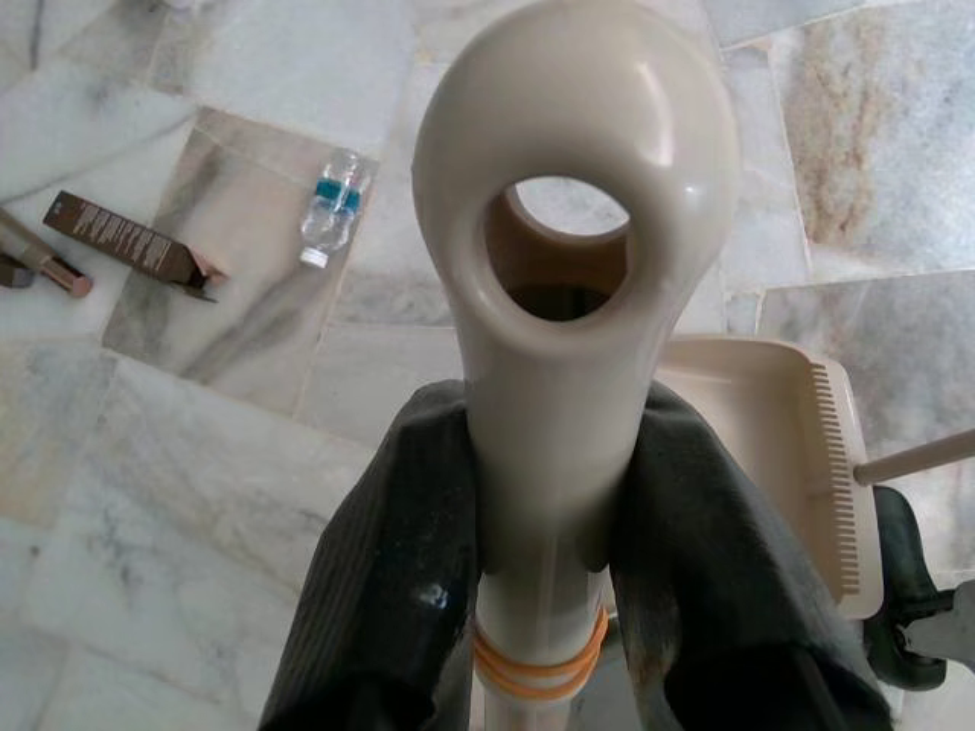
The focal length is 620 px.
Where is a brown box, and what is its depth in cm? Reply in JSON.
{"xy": [130, 242], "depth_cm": 68.0}
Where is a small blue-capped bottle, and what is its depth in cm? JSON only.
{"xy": [332, 209], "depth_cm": 67.4}
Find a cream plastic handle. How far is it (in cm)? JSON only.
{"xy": [584, 90], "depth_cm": 6.6}
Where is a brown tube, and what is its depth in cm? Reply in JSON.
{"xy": [22, 244], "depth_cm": 70.2}
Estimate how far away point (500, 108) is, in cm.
6.7
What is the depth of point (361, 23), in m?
0.726
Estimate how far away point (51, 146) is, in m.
0.741
